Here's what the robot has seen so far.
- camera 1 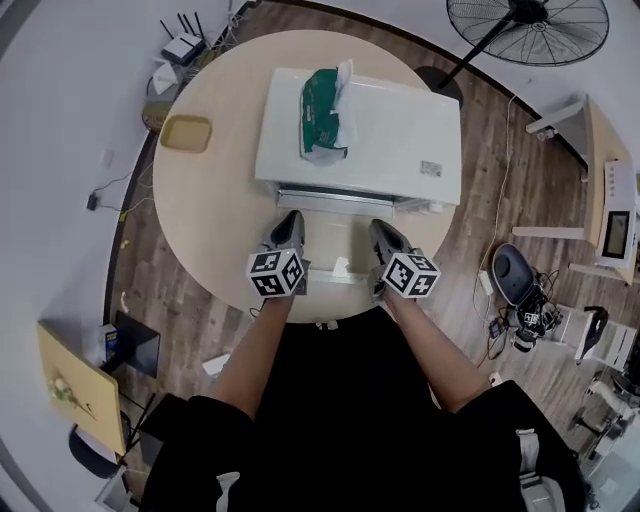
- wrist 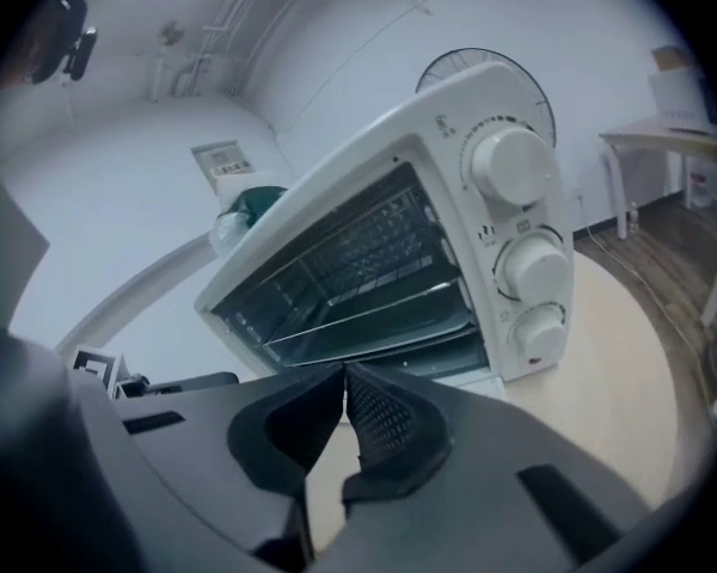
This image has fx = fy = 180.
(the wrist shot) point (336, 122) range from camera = 1175 mm
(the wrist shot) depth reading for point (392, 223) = 339 mm
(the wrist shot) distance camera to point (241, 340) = 257 mm
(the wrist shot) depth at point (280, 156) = 1477 mm
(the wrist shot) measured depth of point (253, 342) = 273 mm
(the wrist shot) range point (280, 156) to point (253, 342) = 1955 mm
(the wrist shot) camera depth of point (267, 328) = 302 mm
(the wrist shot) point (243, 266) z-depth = 151 mm
